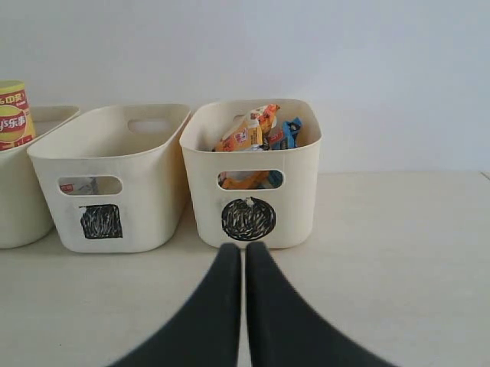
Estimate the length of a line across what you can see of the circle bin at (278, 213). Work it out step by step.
True size ~ 15.8 cm
Opposite edges: (187, 173), (317, 173)
Size in pixels = 317 - 187 = 130 px
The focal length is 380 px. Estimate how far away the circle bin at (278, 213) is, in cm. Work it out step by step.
Distance = focal length * true size / size in pixels = 380 * 15.8 / 130 = 46.2 cm
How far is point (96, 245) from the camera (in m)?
0.489
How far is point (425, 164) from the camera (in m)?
0.663
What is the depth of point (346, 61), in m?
0.599
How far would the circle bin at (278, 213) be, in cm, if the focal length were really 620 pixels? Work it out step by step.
Distance = focal length * true size / size in pixels = 620 * 15.8 / 130 = 75.4 cm
